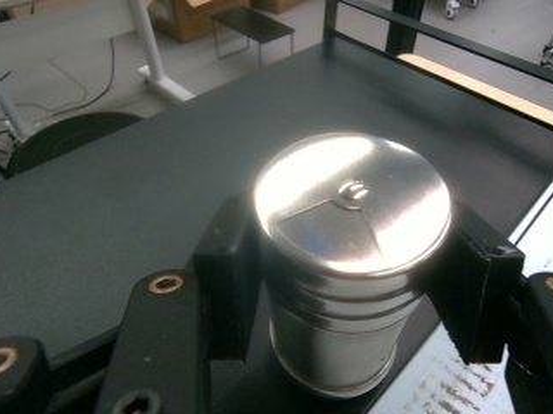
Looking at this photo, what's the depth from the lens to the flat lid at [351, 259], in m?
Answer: Approximately 0.056 metres.
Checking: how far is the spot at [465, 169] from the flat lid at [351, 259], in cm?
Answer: Approximately 17.5 centimetres.
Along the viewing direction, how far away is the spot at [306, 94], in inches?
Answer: Approximately 10.0 inches.
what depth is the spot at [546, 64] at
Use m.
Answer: Approximately 1.811 metres.
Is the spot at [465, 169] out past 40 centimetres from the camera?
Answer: No.
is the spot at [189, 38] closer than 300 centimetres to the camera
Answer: Yes.
